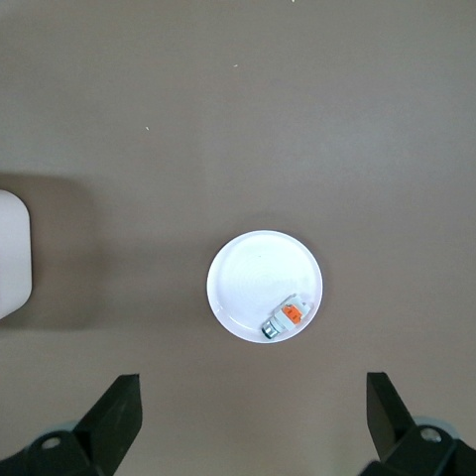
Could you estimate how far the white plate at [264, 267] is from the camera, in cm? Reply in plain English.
From the viewpoint of this photo, the white plate at [264, 267] is 62.1 centimetres away.
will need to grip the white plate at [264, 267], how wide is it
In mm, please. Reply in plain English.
The estimated width of the white plate at [264, 267] is 183 millimetres.
